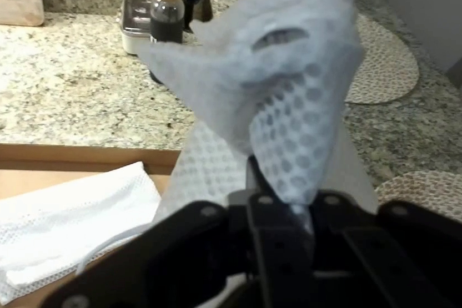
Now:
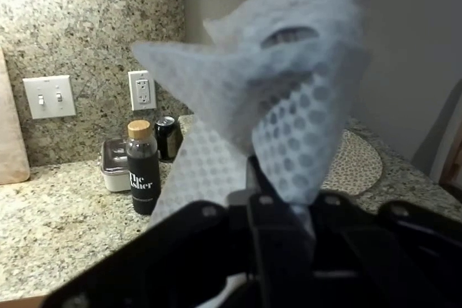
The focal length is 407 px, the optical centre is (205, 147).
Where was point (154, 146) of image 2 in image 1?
[180, 12]
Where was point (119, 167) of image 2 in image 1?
[138, 28]
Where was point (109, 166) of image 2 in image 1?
[128, 26]
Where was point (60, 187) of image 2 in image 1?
[75, 39]
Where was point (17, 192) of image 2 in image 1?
[30, 36]
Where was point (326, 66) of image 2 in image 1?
moved
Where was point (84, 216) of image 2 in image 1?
[98, 74]
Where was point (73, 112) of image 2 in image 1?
out of view
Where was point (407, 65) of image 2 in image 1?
out of view
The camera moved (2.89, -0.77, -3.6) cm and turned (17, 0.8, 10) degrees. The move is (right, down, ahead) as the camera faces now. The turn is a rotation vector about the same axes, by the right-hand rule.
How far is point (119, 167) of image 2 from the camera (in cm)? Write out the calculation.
In image 1: (138, 28)
Lens distortion: small
With the camera's turn undone = (138, 28) rotated by (-17, -0.8, -10) degrees = (126, 165)
Disparity in x = 126 - 119 = 7 px, too small to triangulate
Estimated depth ≈ 106.0 cm
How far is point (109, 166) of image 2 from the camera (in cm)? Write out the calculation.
In image 1: (128, 26)
Lens distortion: small
With the camera's turn undone = (128, 26) rotated by (-17, -0.8, -10) degrees = (116, 164)
Disparity in x = 116 - 109 = 7 px, too small to triangulate
Estimated depth ≈ 106.2 cm
